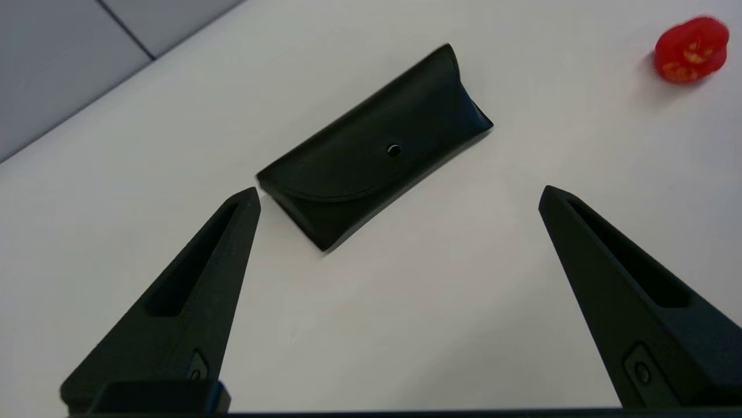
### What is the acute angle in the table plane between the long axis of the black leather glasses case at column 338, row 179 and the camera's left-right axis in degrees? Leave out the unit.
37

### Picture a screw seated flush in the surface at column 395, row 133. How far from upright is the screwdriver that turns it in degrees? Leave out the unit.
19

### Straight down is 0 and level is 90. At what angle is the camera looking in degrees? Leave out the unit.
20

